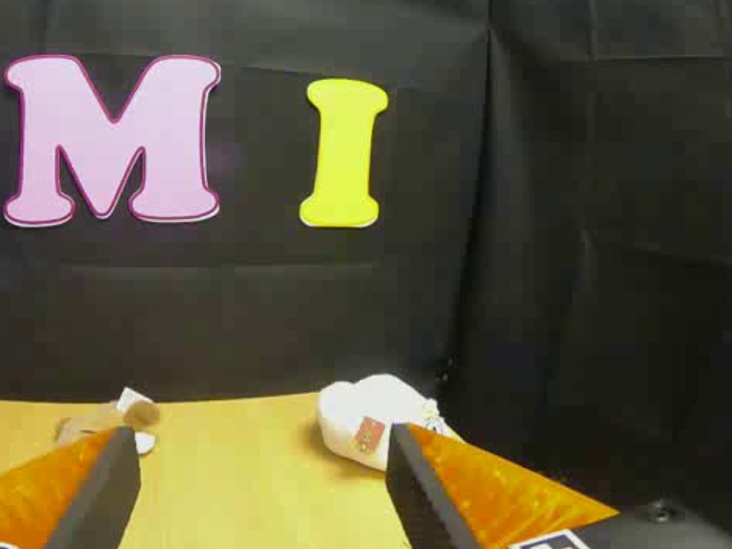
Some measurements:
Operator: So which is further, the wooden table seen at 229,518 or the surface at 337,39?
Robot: The surface at 337,39
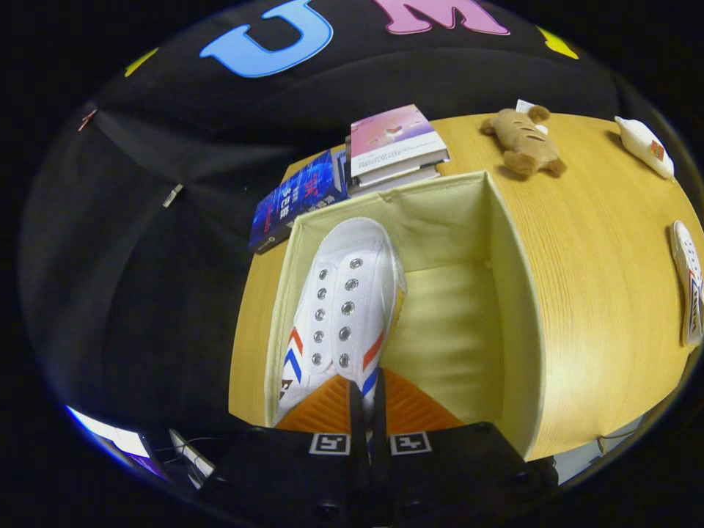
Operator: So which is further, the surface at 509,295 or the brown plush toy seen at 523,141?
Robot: The brown plush toy seen at 523,141
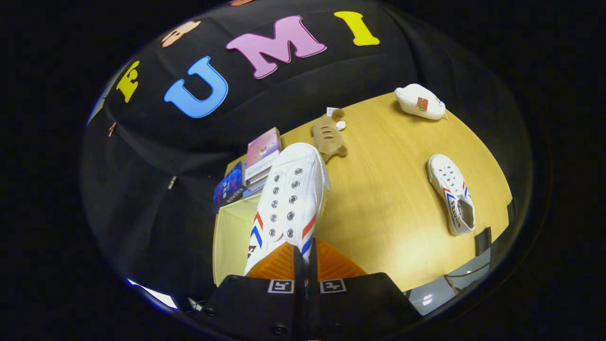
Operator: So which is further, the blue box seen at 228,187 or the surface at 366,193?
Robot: The blue box seen at 228,187
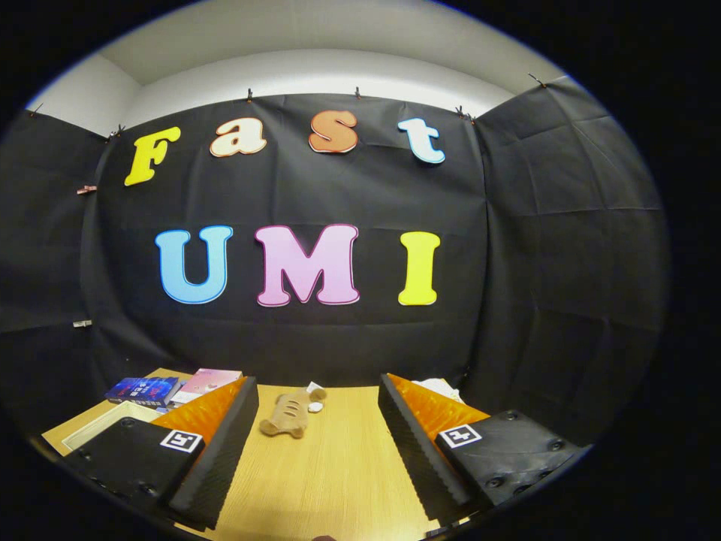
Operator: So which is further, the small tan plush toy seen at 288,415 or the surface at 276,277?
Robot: The surface at 276,277
